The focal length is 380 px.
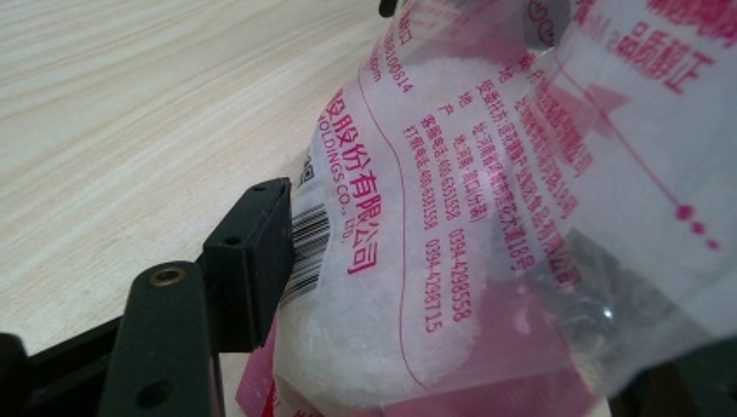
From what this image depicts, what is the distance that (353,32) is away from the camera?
232 millimetres

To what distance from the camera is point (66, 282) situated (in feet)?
0.375

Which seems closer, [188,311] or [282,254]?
[188,311]

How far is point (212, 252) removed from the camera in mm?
69

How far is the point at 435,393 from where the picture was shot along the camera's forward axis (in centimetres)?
6.3

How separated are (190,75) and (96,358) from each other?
6.09 inches

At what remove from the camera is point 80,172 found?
5.36 inches

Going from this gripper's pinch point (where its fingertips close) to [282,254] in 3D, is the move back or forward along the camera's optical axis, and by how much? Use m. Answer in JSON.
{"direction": "back", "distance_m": 0.032}

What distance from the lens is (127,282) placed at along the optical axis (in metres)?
0.118

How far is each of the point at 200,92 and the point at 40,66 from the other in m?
0.065

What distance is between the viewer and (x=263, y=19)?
0.714 feet

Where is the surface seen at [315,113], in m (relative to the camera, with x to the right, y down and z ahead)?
(-0.025, -0.046, 0.181)

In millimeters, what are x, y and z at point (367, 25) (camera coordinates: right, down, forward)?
(0, -117, 240)

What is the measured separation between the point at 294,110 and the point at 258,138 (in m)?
0.026

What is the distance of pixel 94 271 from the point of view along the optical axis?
118 millimetres

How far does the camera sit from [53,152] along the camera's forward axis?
0.139 m

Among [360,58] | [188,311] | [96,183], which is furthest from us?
[360,58]

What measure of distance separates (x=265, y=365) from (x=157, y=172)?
0.092 m

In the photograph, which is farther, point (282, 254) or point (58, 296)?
point (58, 296)

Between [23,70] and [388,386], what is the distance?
19.5 cm

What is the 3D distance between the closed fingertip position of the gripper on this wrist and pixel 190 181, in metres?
0.086

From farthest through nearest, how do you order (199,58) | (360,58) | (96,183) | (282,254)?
(360,58) → (199,58) → (96,183) → (282,254)

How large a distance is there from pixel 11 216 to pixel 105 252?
33 millimetres

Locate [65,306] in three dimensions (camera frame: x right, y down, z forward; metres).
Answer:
(-0.090, 0.029, 0.111)

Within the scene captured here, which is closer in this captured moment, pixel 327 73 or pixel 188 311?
pixel 188 311

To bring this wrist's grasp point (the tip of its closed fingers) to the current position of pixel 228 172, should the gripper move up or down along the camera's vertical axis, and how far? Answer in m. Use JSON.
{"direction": "up", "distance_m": 0.022}

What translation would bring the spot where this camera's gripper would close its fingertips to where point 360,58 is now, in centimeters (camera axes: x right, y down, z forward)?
(-1.4, -9.4, 10.4)
